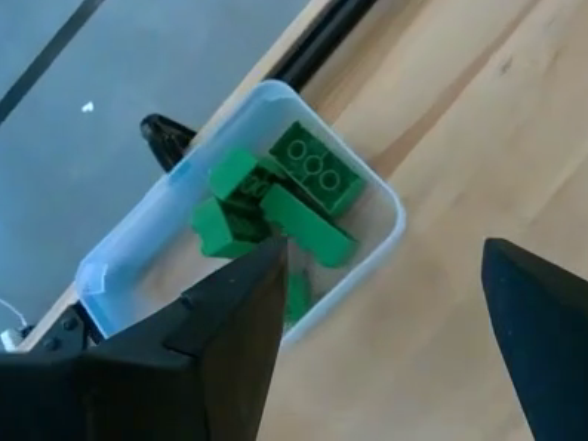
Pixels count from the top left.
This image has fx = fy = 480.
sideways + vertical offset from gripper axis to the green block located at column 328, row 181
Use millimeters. left by 25 mm; down by 55 mm
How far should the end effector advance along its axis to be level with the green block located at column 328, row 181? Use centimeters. approximately 20.3 cm
